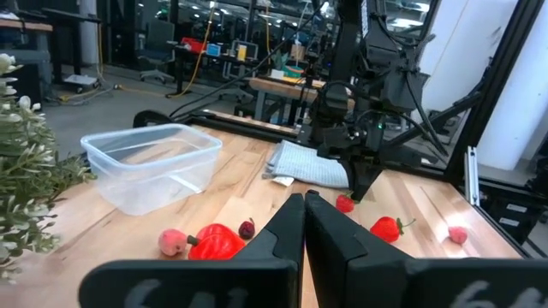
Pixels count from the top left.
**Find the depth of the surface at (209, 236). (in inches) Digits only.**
12.0

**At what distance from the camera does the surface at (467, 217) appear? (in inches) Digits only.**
22.9

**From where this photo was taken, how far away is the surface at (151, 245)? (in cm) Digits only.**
34.0

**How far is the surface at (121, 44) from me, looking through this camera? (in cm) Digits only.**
492.3

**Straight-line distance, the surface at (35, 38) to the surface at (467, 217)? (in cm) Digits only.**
461.1

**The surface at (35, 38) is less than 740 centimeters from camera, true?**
Yes.

